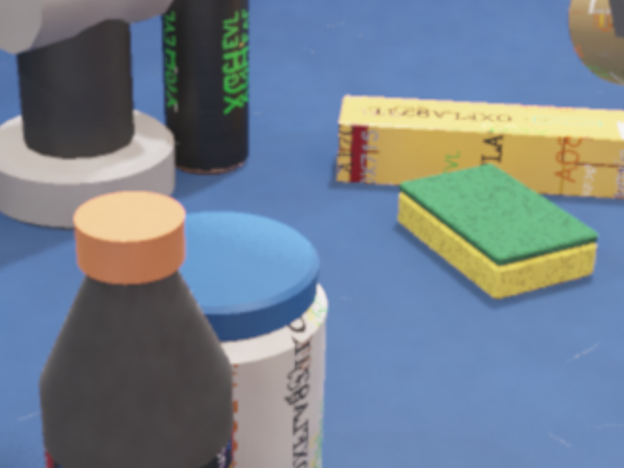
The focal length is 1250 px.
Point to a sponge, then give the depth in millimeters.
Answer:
(497, 231), 663 millimeters

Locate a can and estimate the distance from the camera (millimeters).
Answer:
(208, 61), 738 millimeters

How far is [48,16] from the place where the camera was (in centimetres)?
64.4

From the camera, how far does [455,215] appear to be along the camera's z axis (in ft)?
2.223

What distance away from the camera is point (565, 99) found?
0.906 meters

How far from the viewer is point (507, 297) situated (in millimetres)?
652

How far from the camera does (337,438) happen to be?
543 mm

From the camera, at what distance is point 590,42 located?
0.466 m

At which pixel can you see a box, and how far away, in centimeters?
[497, 139], 75.0 centimeters

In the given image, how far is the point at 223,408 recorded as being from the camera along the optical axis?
14.24 inches
